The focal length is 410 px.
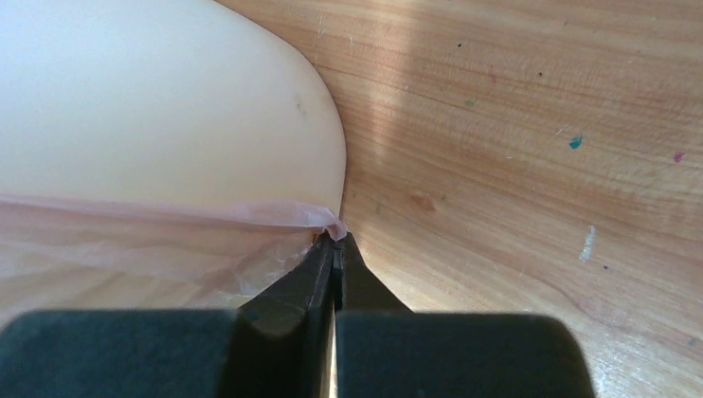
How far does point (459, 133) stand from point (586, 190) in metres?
0.04

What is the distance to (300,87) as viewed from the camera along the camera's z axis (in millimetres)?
145

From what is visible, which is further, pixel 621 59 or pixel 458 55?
pixel 458 55

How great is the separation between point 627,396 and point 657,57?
0.10 meters

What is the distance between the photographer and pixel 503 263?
5.07 inches

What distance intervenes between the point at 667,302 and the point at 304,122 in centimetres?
11.9

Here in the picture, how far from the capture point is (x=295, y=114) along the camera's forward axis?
0.14 metres

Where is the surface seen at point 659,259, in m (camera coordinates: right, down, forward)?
(0.076, 0.015, 0.099)

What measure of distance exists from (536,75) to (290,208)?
92 millimetres

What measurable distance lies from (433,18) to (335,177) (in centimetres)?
6.8

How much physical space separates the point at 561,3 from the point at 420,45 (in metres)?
0.04

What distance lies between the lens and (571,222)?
0.359 ft

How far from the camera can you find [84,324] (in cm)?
3.3

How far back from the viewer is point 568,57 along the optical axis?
93 millimetres

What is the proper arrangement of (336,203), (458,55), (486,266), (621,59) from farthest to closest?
1. (336,203)
2. (486,266)
3. (458,55)
4. (621,59)

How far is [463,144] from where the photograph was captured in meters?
0.12

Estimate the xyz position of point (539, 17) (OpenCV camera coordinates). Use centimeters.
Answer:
(4.4, -4.3, 9.4)

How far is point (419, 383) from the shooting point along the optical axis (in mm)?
30

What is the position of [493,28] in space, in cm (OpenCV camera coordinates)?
(3.6, -4.3, 10.1)

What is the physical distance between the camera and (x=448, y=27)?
10.8 centimetres

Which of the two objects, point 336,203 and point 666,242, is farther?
point 336,203

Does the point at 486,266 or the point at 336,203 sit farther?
the point at 336,203

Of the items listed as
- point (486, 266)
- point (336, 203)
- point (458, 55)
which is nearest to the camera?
point (458, 55)
